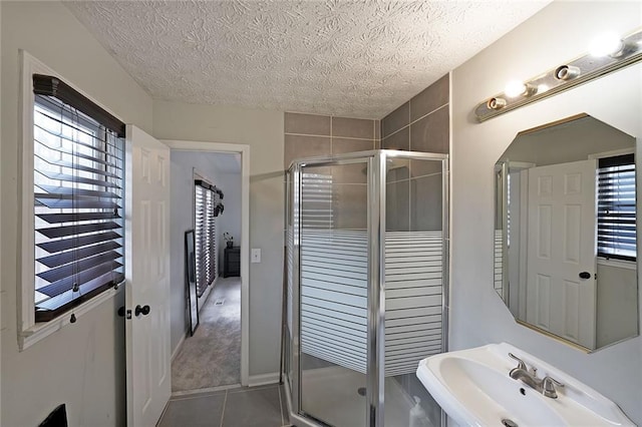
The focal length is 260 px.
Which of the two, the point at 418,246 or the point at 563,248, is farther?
the point at 418,246

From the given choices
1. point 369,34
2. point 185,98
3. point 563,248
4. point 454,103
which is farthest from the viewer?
point 185,98

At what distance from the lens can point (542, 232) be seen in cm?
118

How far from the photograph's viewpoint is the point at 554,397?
1.01 meters

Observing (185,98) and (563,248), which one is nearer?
(563,248)

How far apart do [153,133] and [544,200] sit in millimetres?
2678

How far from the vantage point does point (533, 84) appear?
117cm

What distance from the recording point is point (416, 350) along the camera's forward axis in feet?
5.56

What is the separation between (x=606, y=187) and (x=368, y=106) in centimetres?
171

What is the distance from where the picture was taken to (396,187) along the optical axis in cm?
167

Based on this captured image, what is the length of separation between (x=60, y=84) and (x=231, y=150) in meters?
1.28

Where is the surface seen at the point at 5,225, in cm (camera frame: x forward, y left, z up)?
(86, 106, -4)

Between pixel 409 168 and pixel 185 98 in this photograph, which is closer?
pixel 409 168

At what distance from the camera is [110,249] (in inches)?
57.4

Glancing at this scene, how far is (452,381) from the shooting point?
1228 millimetres

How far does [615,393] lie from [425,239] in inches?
39.2

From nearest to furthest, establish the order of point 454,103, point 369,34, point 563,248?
1. point 563,248
2. point 369,34
3. point 454,103

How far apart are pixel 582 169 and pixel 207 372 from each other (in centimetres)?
311

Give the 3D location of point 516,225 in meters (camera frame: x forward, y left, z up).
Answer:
(1.29, -0.99, -0.06)

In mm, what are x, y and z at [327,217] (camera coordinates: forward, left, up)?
(1813, -46, -25)

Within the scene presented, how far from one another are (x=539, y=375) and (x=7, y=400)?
203 cm

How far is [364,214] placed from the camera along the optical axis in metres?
1.64

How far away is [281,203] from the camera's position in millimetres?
2381
